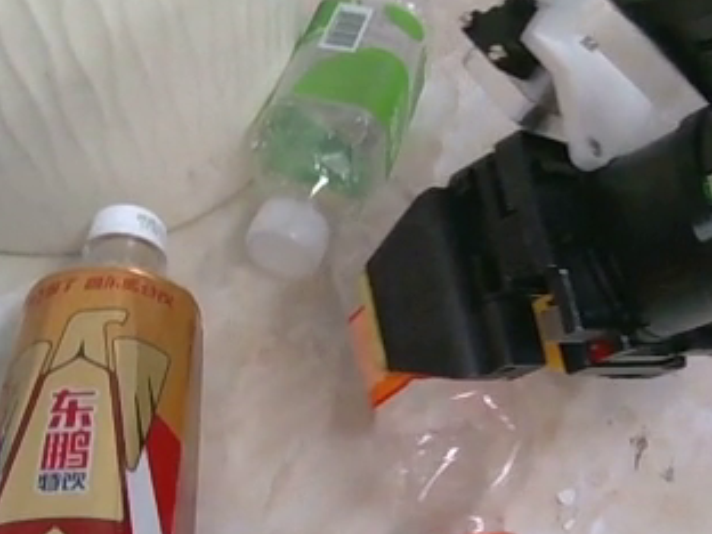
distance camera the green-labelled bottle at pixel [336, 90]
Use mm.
Approximately 399 mm.
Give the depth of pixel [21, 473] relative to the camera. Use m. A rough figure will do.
Approximately 0.28 m.
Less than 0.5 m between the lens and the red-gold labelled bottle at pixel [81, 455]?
Yes.
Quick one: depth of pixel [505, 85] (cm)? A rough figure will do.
Approximately 29 cm.
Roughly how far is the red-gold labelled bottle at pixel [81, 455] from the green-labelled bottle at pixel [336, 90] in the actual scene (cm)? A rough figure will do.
Approximately 19 cm.
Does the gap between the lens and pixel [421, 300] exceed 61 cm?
No.
